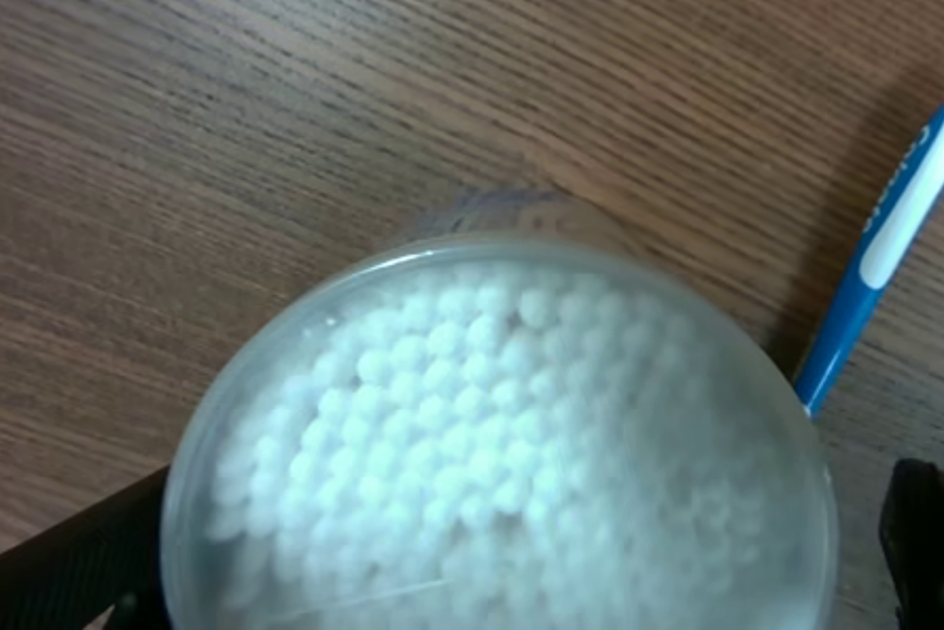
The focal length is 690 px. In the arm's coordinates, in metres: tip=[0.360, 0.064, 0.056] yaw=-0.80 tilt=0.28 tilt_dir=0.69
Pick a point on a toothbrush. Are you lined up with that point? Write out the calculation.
Toothbrush: pixel (934, 153)
Going straight down, the gripper lands at: (549, 493)
Offset right in the image ≈ 0.083 m
Offset up in the image ≈ 0.045 m
Image right, in the arm's axes = (cos(yaw), sin(yaw)) = (cos(-0.80), sin(-0.80)) = (0.697, -0.717)
Image up, in the arm's axes = (-sin(yaw), cos(yaw)) = (0.717, 0.697)
Move = offset right × image right + offset up × image up = 0.083 × (0.697, -0.717) + 0.045 × (0.717, 0.697) = (0.090, -0.028) m
New position = tip + move = (0.360, 0.064) + (0.090, -0.028) = (0.450, 0.036) m
Length of the move = √(0.090² + (-0.028)²) = 0.094 m
Lined up (within 0.02 m)? 0.094 ≥ 0.02, so no
